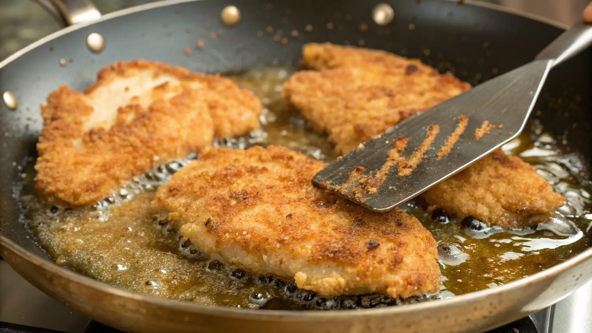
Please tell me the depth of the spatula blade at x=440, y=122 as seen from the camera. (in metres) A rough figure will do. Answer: approx. 0.39 m
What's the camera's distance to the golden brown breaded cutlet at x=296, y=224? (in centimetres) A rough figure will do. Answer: approx. 33 cm
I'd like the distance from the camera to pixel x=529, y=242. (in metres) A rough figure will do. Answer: approx. 0.36 m
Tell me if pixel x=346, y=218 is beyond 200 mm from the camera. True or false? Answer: true
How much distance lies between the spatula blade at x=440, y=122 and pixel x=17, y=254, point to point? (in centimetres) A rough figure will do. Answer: approx. 21 cm
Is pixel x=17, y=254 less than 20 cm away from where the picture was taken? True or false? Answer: false
